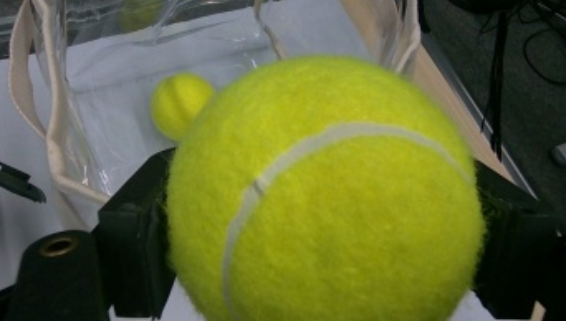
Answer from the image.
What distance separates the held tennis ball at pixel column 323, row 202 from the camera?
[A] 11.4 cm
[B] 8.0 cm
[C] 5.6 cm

[C]

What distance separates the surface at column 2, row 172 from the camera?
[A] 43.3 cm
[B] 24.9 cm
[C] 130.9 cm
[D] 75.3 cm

[B]

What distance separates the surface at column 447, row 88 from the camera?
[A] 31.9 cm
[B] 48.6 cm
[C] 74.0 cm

[B]

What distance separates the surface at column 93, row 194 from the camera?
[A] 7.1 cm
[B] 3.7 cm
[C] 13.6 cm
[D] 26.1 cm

[C]

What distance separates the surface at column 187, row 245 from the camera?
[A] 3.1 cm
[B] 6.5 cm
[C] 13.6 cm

[B]

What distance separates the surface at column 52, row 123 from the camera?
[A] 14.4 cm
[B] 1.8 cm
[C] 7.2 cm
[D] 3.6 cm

[A]

